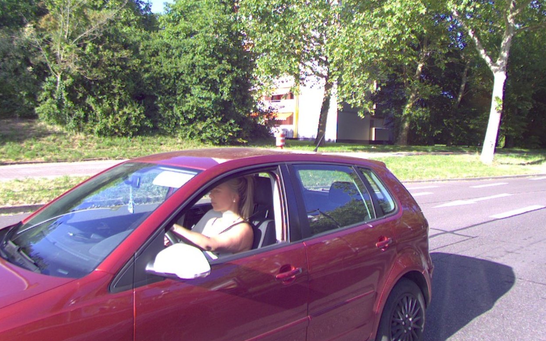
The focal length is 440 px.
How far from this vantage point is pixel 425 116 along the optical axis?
129 feet

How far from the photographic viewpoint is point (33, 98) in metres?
18.7

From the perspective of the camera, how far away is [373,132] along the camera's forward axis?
1981 inches

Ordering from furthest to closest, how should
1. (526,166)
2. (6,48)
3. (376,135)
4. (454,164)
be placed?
1. (376,135)
2. (526,166)
3. (454,164)
4. (6,48)

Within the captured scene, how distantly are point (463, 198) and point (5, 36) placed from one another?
66.9ft

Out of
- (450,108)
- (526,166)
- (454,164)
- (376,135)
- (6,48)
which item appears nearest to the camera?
(6,48)

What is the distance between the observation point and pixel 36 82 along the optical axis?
19.1m

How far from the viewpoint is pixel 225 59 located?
2294 cm

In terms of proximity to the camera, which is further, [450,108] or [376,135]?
[376,135]

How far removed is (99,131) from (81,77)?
2.81 m

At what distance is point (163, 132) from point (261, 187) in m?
18.2

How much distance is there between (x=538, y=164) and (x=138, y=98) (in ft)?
73.1

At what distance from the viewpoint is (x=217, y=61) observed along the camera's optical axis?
2247 centimetres

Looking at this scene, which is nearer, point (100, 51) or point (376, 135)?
point (100, 51)

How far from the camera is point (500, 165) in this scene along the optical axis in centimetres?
2171

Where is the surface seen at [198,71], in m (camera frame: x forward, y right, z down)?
(21.73, -3.80, -4.86)

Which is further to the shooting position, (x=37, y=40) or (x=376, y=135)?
(x=376, y=135)

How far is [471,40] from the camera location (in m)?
28.0

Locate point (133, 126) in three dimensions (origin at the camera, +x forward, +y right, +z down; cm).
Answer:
(2032, -668, -203)

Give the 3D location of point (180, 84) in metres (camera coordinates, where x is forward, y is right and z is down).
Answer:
(21.71, -4.75, -4.21)

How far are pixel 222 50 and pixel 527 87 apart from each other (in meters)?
34.0

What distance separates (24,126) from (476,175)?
19.0 m

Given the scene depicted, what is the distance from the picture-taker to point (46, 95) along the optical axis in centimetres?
1909
